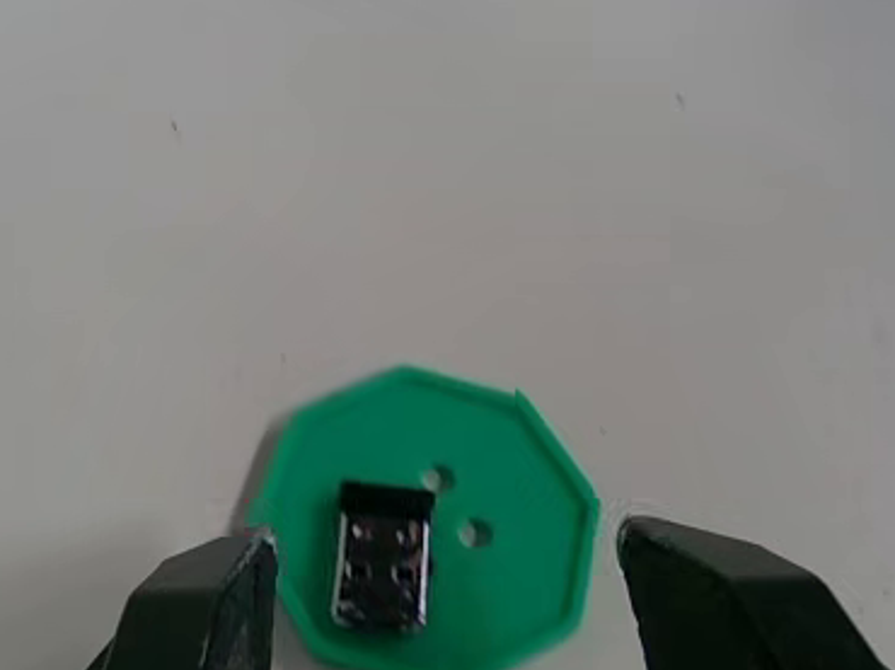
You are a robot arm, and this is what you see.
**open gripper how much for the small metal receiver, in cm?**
1 centimeter

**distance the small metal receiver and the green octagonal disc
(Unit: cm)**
1 centimeter

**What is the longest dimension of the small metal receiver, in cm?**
2 centimeters

